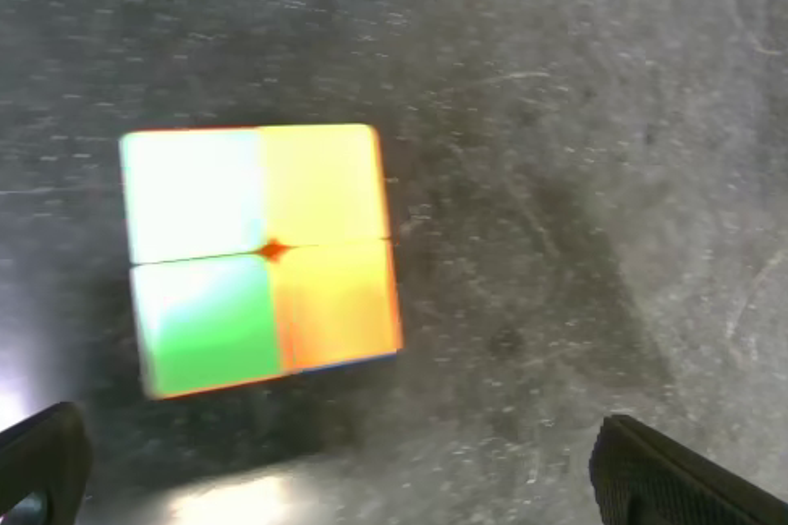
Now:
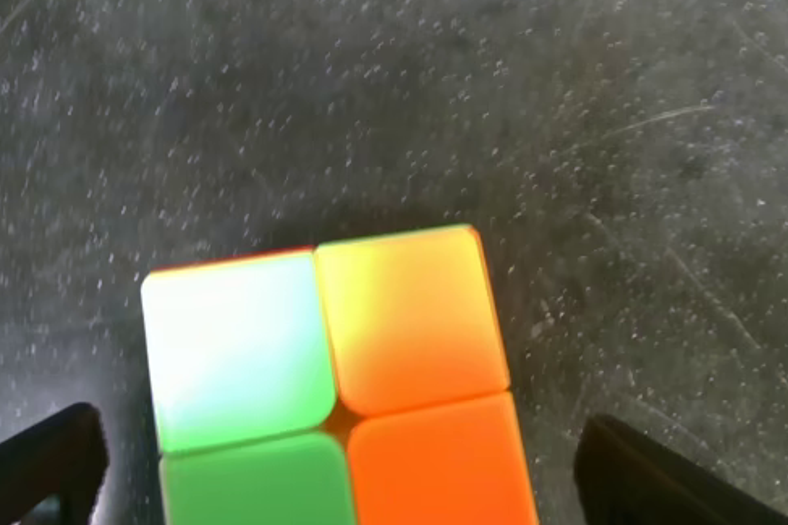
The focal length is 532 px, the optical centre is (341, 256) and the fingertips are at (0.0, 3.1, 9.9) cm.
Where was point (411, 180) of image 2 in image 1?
[321, 101]
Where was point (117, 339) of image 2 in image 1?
[64, 206]
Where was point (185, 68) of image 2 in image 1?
out of view
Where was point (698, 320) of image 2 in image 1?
[519, 230]
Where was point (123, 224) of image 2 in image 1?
[71, 108]
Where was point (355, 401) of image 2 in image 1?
[282, 236]
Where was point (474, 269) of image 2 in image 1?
[371, 157]
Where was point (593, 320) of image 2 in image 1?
[447, 223]
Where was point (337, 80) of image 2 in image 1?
[264, 8]
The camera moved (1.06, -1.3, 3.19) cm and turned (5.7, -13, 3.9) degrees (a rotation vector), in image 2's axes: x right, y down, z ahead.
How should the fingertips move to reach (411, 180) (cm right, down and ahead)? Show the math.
Match in image 1: (321, 101)
Lens distortion: small
Without the rotation = (321, 101) rotated by (-5.7, 13, -3.9) degrees = (433, 153)
Disparity in y = 153 - 180 = -27 px
Pixels from centre = 153 - 256 = -103 px
Depth = (focal length · move down - pixels from centre · move ahead) / disparity = (532 · (-1.3) - (-103) · 3.19) / (-27) = (-691.6 - (-328.57)) / (-27) = -363.03 / (-27) = 13.4 cm
Right of the camera = (x - centre x) · depth / focal length = (411 - 341) · 13.4 / 532 = 1.8 cm
Down from the camera = (y - centre y) · depth / focal length = (180 - 256) · 13.4 / 532 = -1.9 cm
Offset = (right, down, depth) - fingertips = (1.8, -1.9, 13.4) - (0.0, 3.1, 9.9) = (1.8, -5.0, 3.5) cm
Between the fingers? no
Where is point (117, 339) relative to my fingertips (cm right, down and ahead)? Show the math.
Match in image 1: (64, 206)
Lens distortion: small
Without the rotation = (64, 206) rotated by (-5.7, 13, -3.9) degrees = (203, 275)
Disparity in x = 203 - 117 = 86 px
Pixels from centre = 203 - 341 = -138 px
Depth = (focal length · move right - pixels from centre · move ahead) / disparity = (532 · 1.06 - (-138) · 3.19) / 86 = (563.92 - (-440.22)) / 86 = 1004.14 / 86 = 11.7 cm
Right of the camera = (x - centre x) · depth / focal length = (117 - 341) · 11.7 / 532 = -4.9 cm
Down from the camera = (y - centre y) · depth / focal length = (339 - 256) · 11.7 / 532 = 1.8 cm
Offset = (right, down, depth) - fingertips = (-4.9, 1.8, 11.7) - (0.0, 3.1, 9.9) = (-4.9, -1.3, 1.8) cm
Between the fingers? no
